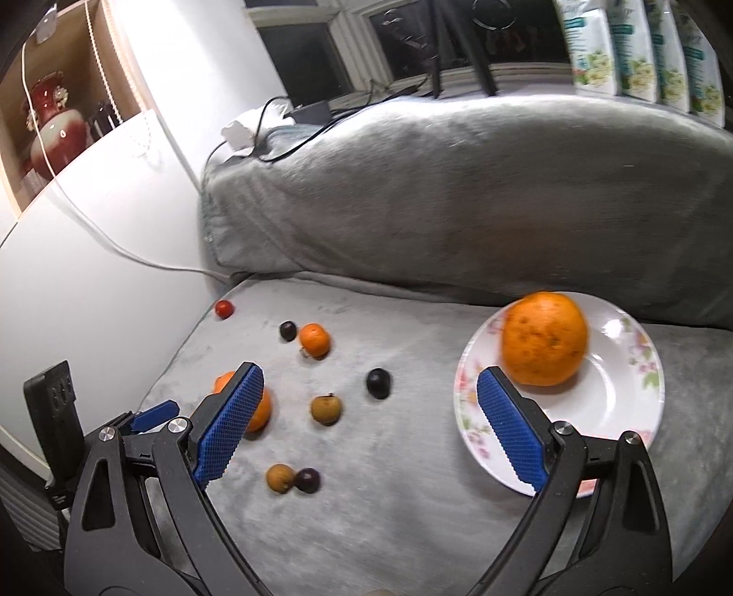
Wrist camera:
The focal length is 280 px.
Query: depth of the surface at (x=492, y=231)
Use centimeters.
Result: Close to 21.5cm.
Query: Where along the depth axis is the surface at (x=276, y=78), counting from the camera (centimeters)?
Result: Somewhere near 50.1cm.
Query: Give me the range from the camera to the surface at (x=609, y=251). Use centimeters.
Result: 17.0cm, roughly.
